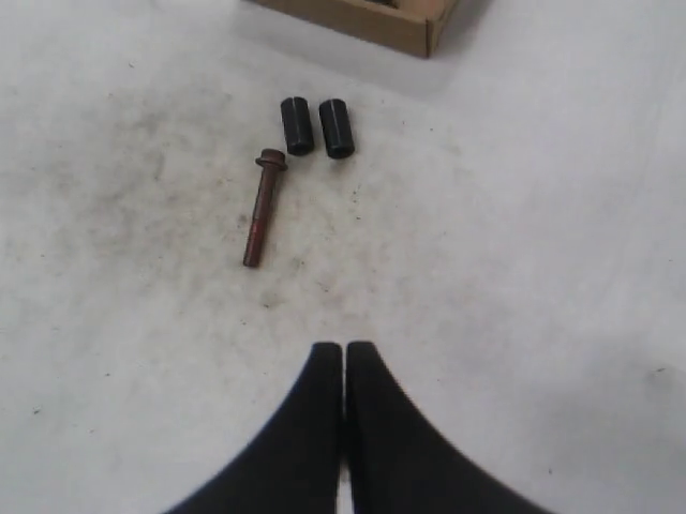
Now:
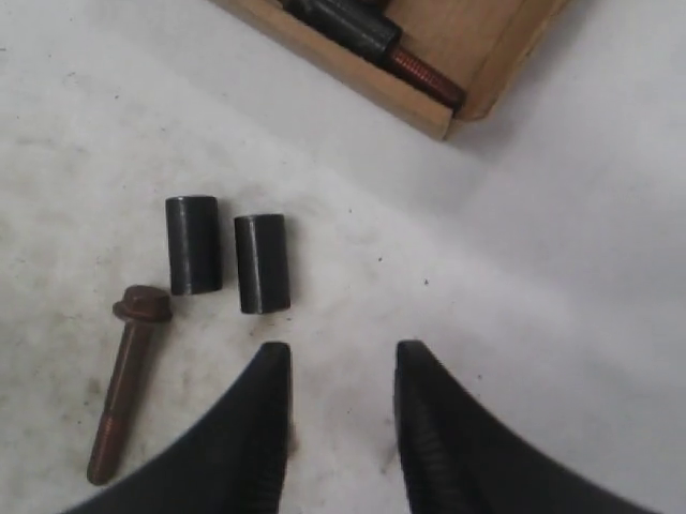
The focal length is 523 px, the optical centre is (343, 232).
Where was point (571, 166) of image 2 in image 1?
[501, 60]
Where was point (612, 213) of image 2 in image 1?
[529, 79]
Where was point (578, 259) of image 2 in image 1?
[515, 105]
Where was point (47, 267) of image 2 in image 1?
[213, 157]
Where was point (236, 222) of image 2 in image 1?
[320, 110]
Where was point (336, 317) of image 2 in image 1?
[382, 157]
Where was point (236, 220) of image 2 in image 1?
[319, 108]
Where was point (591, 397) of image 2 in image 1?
[538, 176]
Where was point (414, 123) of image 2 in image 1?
[411, 45]
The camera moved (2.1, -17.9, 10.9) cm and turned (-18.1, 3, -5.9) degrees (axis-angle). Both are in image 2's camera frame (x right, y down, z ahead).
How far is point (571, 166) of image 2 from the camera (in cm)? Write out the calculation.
Same point in image 1: (501, 60)
Lens distortion: small
Corrected for the turn = (501, 60) rotated by (18.1, -3, 5.9) degrees = (524, -127)
Parallax in y = -127 - 166 = -293 px
Pixels from centre = -127 - 232 = -359 px
Depth = (focal length * move down - pixels from centre * move ahead) / parallax = (523 * (-17.9) - (-359) * 10.9) / (-293) = (-9361.7 - (-3913.1)) / (-293) = -5448.6 / (-293) = 18.6 cm
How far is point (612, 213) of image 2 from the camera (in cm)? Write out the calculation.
Same point in image 1: (529, 79)
Lens distortion: small
Corrected for the turn = (529, 79) rotated by (18.1, -3, 5.9) degrees = (550, -97)
Parallax in y = -97 - 213 = -310 px
Pixels from centre = -97 - 232 = -329 px
Depth = (focal length * move down - pixels from centre * move ahead) / parallax = (523 * (-17.9) - (-329) * 10.9) / (-310) = (-9361.7 - (-3586.1)) / (-310) = -5775.6 / (-310) = 18.6 cm
